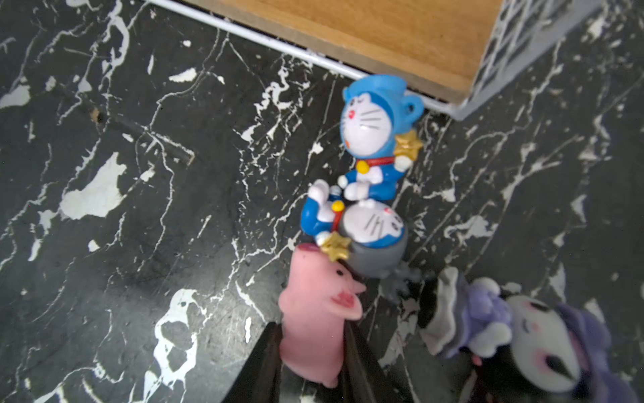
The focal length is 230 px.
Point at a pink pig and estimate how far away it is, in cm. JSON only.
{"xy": [313, 325], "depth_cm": 7.6}
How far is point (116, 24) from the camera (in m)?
0.13
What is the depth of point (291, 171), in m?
0.11
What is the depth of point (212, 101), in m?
0.12
